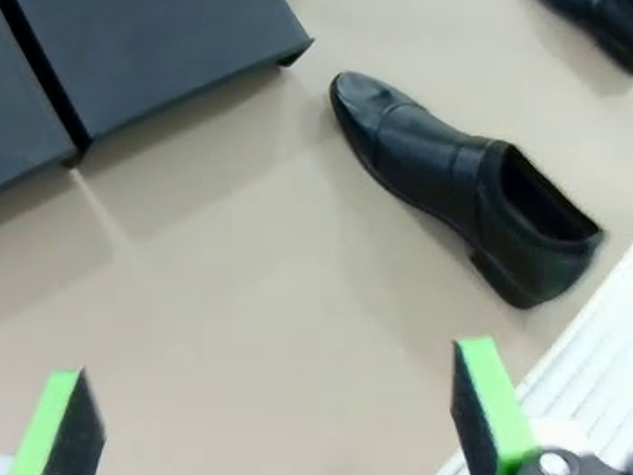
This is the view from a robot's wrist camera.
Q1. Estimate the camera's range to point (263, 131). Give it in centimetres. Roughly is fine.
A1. 56

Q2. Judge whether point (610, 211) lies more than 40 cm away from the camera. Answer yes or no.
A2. Yes.

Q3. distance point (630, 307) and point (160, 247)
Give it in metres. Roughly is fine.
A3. 0.60

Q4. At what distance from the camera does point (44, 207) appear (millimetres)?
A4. 470

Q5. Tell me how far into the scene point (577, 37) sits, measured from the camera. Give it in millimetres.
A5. 779

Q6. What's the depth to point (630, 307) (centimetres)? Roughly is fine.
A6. 78

